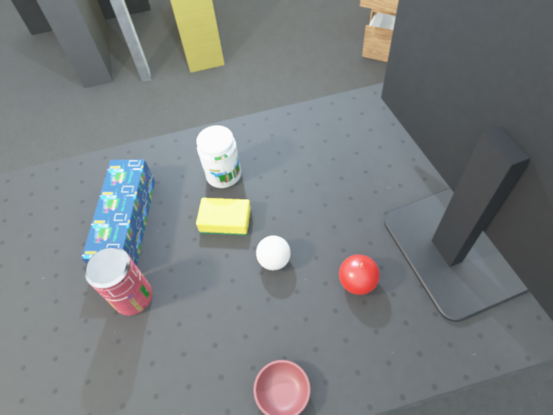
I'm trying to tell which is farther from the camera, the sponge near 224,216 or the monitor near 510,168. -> sponge
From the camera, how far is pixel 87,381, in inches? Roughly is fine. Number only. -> 27
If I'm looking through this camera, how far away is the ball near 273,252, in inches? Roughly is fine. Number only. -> 28
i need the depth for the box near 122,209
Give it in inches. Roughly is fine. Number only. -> 30
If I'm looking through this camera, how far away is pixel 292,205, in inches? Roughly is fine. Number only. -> 33
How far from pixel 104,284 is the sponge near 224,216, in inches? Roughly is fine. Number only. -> 9
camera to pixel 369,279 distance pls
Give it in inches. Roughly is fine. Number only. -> 27
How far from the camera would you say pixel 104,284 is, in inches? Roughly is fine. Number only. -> 25
